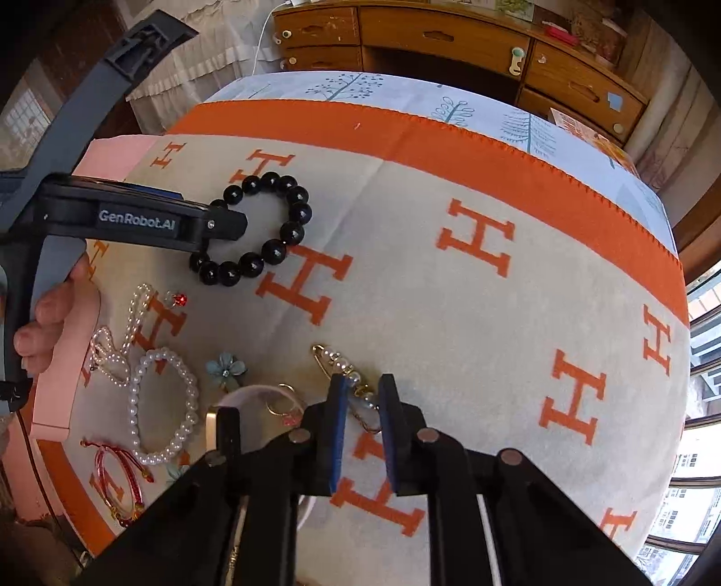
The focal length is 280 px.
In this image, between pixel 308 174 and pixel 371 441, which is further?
pixel 308 174

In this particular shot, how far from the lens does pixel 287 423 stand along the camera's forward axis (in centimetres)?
12.7

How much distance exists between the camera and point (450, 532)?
4.1cm

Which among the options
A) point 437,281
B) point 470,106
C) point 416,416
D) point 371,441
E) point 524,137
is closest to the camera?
point 416,416

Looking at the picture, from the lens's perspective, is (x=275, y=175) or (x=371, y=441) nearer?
(x=371, y=441)

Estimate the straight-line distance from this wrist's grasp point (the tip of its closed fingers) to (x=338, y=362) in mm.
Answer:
17

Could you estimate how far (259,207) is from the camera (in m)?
0.178

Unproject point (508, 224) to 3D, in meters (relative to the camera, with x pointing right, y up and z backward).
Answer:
(0.097, 0.057, -0.157)

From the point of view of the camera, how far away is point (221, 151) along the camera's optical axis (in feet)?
0.704

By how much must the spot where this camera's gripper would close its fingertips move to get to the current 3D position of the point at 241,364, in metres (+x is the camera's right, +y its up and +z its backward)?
(-0.063, 0.009, -0.002)

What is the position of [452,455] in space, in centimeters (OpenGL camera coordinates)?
(2.5, -4.0, -6.6)

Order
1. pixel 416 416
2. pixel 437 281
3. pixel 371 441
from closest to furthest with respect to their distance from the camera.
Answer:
pixel 416 416, pixel 371 441, pixel 437 281

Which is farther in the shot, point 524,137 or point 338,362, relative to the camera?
point 524,137

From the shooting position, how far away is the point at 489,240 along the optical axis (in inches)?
6.06

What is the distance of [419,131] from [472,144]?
0.046 m

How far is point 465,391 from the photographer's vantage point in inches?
4.96

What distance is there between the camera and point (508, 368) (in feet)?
0.418

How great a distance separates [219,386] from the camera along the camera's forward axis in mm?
136

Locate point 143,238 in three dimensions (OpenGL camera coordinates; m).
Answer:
(-0.098, 0.032, -0.092)

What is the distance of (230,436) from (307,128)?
249 millimetres

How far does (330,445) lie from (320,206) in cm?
14.8

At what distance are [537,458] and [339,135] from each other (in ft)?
0.888

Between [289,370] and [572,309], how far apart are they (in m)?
0.170

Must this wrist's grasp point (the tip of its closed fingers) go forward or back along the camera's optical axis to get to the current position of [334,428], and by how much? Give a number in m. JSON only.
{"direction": "back", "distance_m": 0.048}

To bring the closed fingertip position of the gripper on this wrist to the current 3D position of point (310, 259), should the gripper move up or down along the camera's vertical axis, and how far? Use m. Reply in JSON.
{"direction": "up", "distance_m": 0.066}

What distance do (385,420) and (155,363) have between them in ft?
0.511

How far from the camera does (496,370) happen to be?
0.128m
